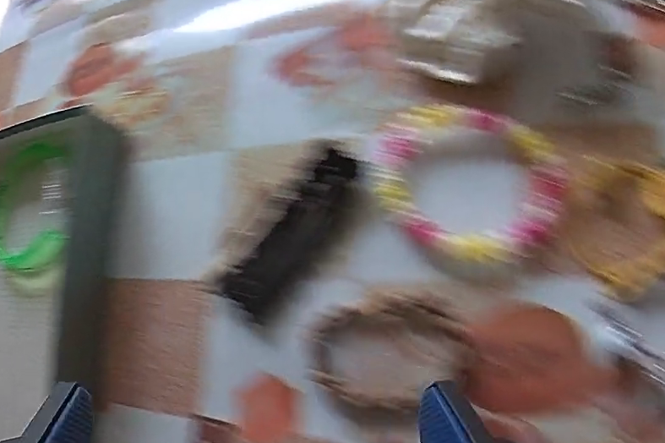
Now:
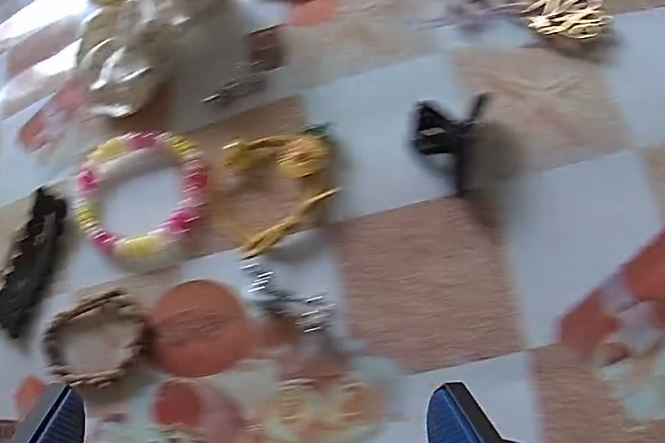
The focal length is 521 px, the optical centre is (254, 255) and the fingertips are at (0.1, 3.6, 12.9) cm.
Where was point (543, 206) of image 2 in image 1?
out of view
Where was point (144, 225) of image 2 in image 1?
[472, 222]
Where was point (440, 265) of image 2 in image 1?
out of view
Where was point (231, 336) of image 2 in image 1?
[563, 377]
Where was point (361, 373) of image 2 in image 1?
out of view
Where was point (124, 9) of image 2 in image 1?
out of view
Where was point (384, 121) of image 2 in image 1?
out of view
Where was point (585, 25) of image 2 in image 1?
out of view
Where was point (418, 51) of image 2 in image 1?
out of view
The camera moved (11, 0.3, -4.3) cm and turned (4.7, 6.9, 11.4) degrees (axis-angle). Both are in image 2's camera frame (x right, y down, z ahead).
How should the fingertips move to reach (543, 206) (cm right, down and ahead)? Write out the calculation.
In image 1: out of view, so can't triangulate
Estimated depth: about 17.3 cm
Right of the camera: about 10.9 cm
Down from the camera: about -1.8 cm
From the fingertips = (right, down, depth) - fingertips = (10.9, -1.8, 17.3) - (0.1, 3.6, 12.9) = (10.8, -5.4, 4.4) cm
Between the fingers? no
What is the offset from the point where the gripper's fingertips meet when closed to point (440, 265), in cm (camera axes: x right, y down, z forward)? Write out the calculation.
In image 1: out of view, so can't triangulate
Estimated depth: about 18.5 cm
Right of the camera: about 6.9 cm
Down from the camera: about 0.4 cm
From the fingertips = (right, down, depth) - fingertips = (6.9, 0.4, 18.5) - (0.1, 3.6, 12.9) = (6.8, -3.2, 5.6) cm
Between the fingers? no
